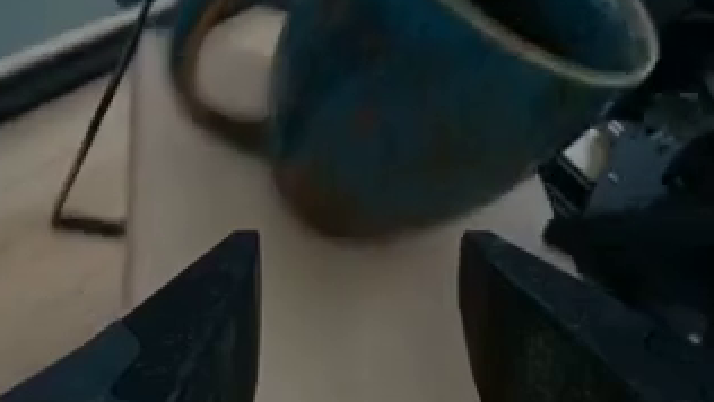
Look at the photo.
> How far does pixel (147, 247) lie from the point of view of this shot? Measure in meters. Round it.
0.23 meters.
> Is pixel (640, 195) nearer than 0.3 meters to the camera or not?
Nope.
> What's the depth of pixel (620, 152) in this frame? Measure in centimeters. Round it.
67 centimeters.
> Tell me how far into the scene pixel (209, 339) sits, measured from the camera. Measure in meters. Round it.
0.07 meters.
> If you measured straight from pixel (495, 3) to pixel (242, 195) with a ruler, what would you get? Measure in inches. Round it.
4 inches.
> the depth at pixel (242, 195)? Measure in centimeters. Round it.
25 centimeters.
